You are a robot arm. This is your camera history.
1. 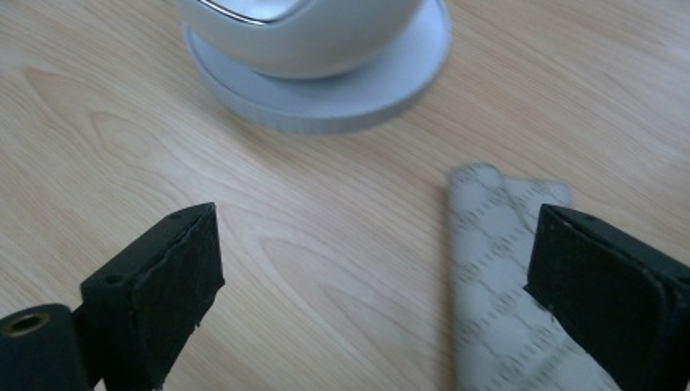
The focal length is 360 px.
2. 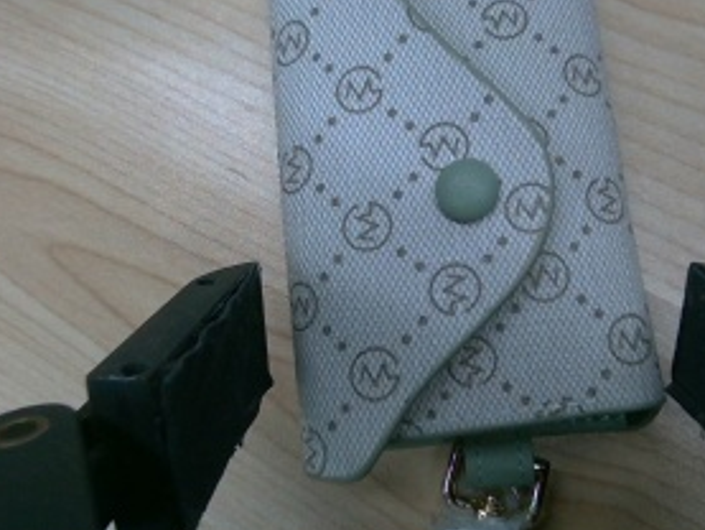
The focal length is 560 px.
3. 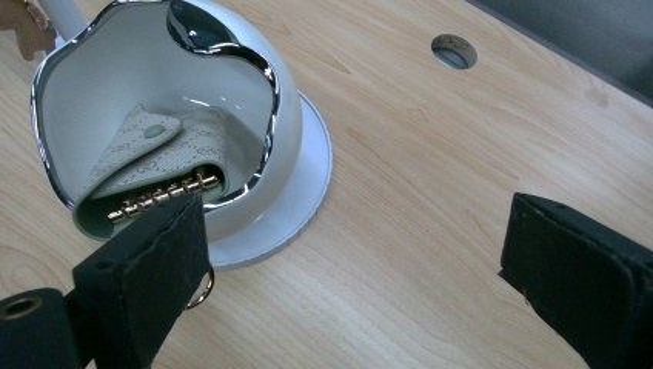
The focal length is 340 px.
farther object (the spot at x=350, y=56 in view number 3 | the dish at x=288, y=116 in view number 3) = spot at x=350, y=56 in view number 3
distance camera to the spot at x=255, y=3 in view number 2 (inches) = 5
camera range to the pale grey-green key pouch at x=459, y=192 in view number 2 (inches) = 3
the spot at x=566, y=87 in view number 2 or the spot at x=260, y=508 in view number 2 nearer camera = spot at x=566, y=87 in view number 2
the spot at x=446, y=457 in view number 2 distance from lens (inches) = 4
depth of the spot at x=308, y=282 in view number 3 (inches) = 9
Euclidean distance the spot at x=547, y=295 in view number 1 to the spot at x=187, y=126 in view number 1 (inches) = 7
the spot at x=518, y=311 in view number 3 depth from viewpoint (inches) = 9
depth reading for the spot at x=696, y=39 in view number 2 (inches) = 4
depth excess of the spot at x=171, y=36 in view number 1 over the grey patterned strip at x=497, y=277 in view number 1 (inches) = 3
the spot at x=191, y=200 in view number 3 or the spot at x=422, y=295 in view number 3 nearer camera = spot at x=191, y=200 in view number 3
